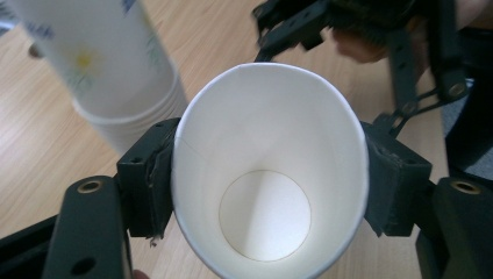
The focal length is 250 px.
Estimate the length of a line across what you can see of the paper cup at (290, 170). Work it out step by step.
Real size ≈ 6.6 cm
Edges: (172, 170), (368, 170)
Size in the image = 368 − 172 = 196 px
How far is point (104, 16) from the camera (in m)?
0.117
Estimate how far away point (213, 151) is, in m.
0.113
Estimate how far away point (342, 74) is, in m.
0.310
